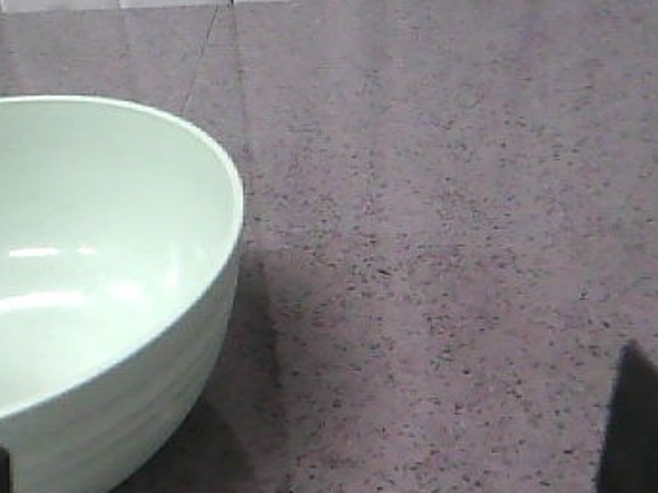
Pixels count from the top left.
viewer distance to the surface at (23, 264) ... 409 millimeters
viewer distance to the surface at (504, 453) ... 352 millimeters
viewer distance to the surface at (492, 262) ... 448 millimeters
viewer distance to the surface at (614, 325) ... 408 millimeters
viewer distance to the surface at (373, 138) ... 549 millimeters
